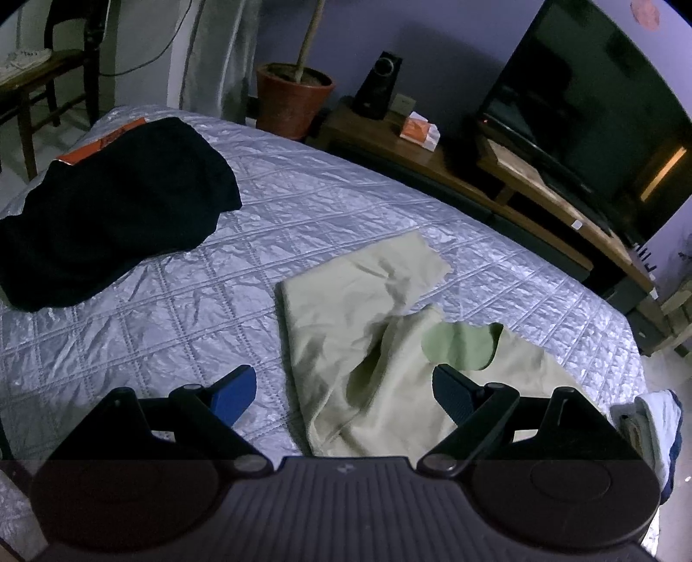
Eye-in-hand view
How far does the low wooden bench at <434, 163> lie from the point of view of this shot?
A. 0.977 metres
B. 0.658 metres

A

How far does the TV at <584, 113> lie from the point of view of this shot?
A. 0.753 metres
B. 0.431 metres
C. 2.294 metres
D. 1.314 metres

A

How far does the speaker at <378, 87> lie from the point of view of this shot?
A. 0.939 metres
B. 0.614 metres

A

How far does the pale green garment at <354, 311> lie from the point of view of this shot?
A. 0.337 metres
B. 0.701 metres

A

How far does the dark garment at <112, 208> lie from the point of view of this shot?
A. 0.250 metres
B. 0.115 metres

A

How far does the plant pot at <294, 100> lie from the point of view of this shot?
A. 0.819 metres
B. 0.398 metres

A

